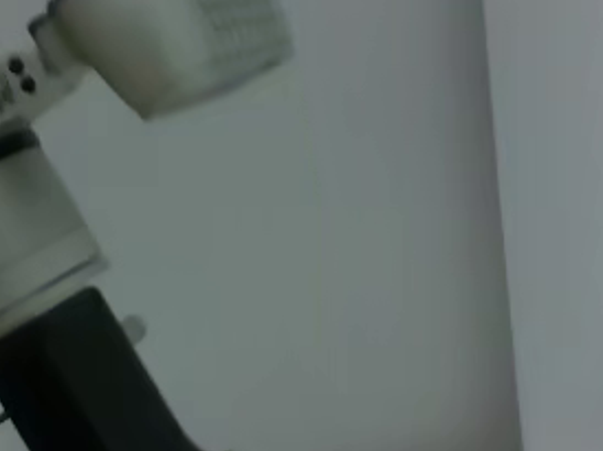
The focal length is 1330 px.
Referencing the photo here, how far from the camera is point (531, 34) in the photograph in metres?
0.809

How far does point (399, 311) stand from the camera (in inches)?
34.59

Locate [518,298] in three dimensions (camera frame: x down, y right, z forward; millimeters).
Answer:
(47, 138, 872)

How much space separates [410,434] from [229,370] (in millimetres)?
136

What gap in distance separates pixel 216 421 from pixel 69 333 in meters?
0.483

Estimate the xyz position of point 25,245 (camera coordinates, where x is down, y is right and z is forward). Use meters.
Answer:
(0.005, -0.077, 0.370)

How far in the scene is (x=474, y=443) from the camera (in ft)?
2.983

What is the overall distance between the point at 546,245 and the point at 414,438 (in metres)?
0.162

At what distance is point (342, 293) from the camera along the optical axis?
0.863m

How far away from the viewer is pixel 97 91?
794 millimetres

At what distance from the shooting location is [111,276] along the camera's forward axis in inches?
32.00

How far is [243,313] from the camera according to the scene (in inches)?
33.19

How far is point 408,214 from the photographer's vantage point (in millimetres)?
871

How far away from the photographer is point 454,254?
88.5cm

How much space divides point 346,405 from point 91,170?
0.231m

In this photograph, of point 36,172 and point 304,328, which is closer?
point 36,172

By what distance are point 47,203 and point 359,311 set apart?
0.506 metres

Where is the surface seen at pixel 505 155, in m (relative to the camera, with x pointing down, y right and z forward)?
(-0.043, 0.126, 0.855)

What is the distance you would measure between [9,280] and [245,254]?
1.554 feet
